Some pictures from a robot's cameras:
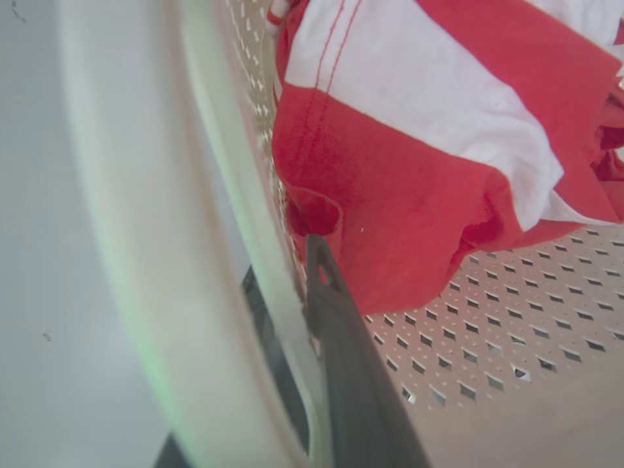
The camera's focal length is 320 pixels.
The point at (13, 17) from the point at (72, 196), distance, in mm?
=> 207 mm.
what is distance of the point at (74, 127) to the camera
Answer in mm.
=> 361 mm.
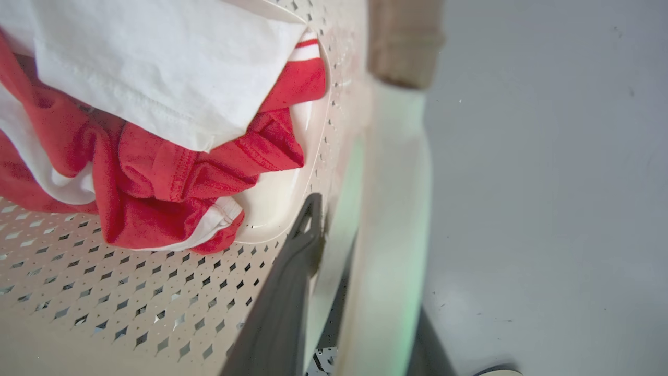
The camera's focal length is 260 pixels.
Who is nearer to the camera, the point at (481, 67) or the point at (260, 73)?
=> The point at (260, 73).
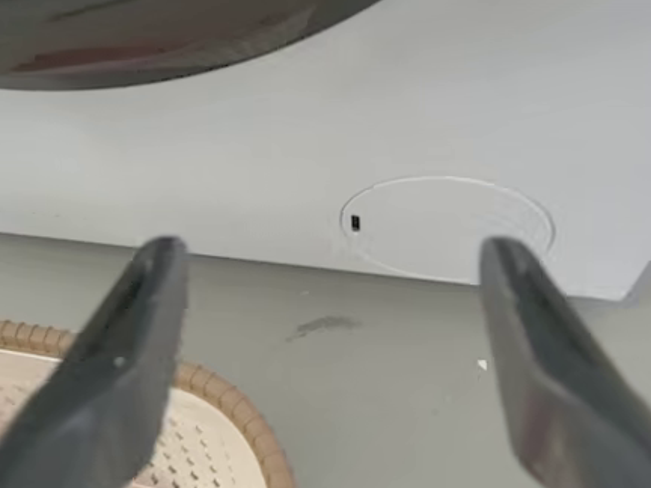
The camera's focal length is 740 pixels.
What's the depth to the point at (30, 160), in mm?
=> 412 mm.
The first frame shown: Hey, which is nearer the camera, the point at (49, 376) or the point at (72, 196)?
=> The point at (72, 196).
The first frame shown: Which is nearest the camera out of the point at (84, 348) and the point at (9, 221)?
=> The point at (9, 221).
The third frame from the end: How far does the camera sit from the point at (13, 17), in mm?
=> 313 mm.
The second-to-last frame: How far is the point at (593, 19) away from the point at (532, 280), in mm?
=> 446 mm.
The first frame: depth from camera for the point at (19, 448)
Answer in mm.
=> 468 mm.
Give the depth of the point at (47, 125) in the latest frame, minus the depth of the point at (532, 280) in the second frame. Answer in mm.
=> -113 mm.
